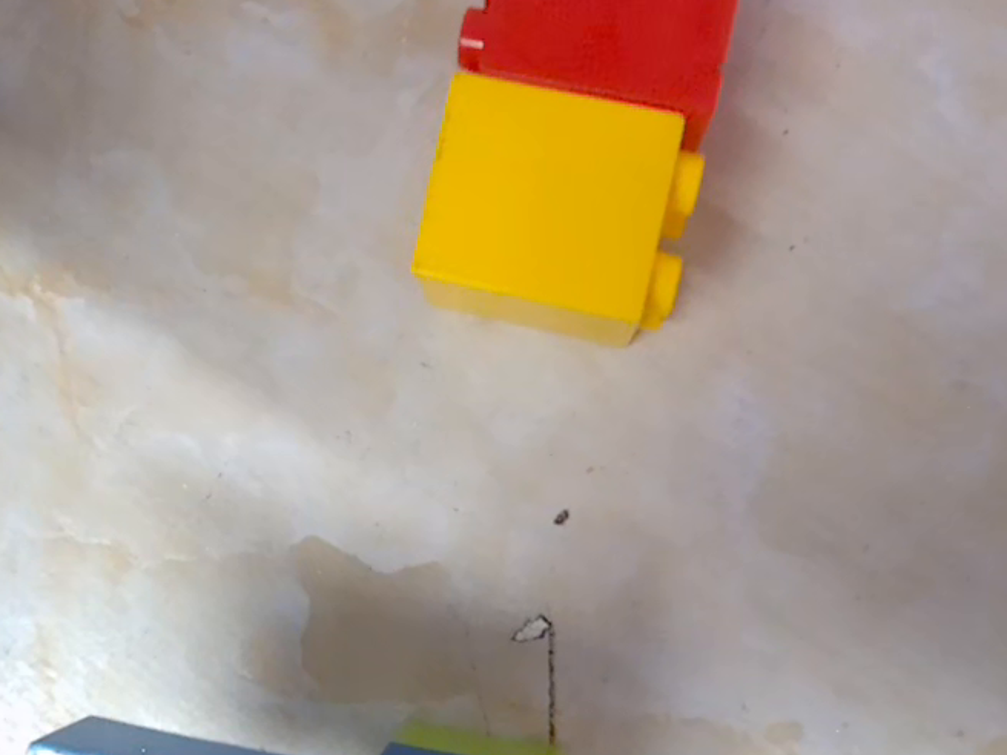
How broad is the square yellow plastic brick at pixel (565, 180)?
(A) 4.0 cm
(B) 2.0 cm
(A) 4.0 cm
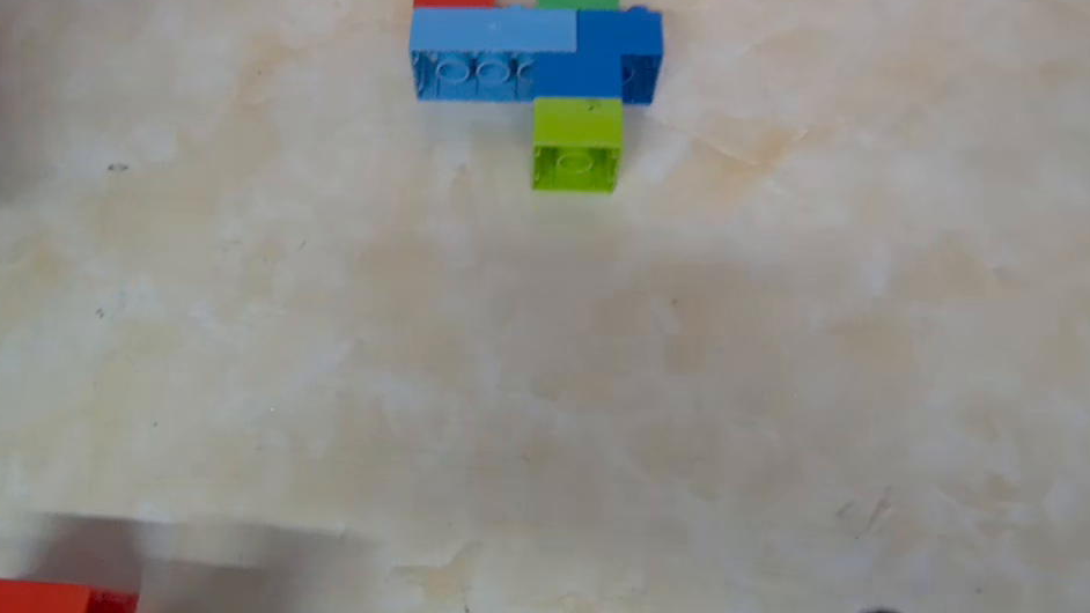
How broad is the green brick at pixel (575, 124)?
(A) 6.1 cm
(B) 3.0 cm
(B) 3.0 cm
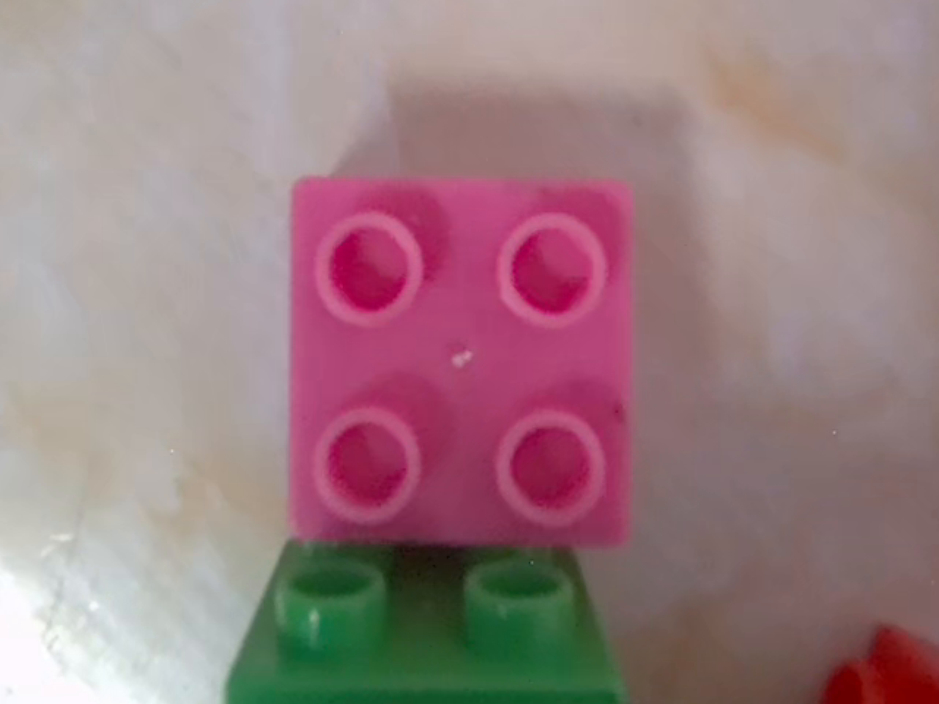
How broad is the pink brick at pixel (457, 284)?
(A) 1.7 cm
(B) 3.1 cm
(B) 3.1 cm
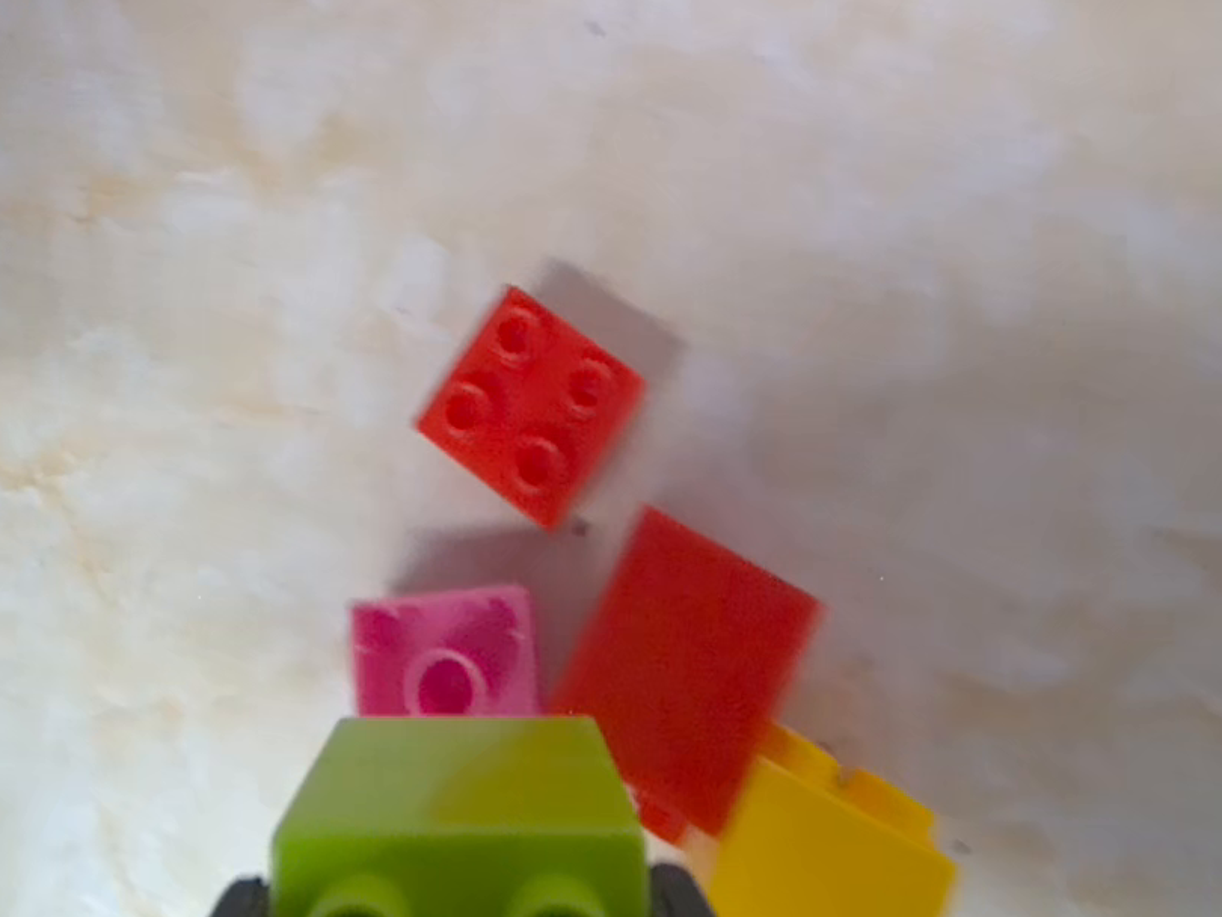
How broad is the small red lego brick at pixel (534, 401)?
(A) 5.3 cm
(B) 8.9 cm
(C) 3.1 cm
(C) 3.1 cm
